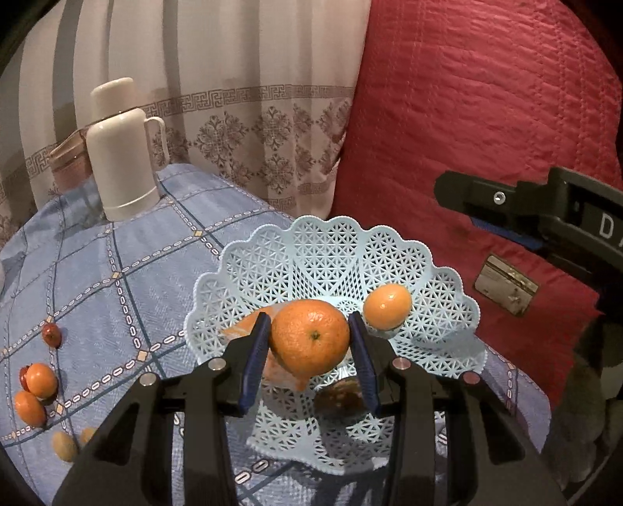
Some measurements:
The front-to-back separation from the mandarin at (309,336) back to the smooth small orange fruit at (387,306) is 8.1cm.
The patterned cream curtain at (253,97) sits 60.3cm from the camera.
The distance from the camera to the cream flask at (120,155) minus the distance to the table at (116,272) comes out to 3.9cm.
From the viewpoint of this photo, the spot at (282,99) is 63.3cm away.
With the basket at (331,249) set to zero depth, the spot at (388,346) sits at -15.2cm.
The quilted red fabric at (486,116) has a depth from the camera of 54.7cm.
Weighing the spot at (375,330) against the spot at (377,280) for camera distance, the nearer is the spot at (375,330).
